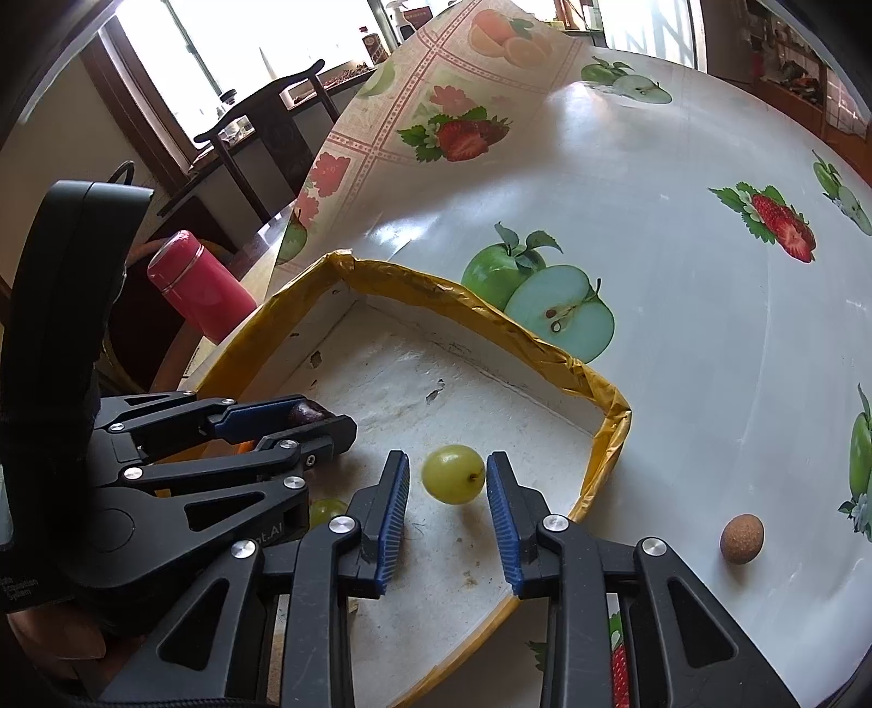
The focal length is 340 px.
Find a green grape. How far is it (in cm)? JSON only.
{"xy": [453, 472], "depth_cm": 11.6}
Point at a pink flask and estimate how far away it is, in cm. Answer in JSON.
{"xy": [201, 288], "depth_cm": 26.0}
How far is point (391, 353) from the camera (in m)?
0.191
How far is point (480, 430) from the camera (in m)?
0.155
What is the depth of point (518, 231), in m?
0.186
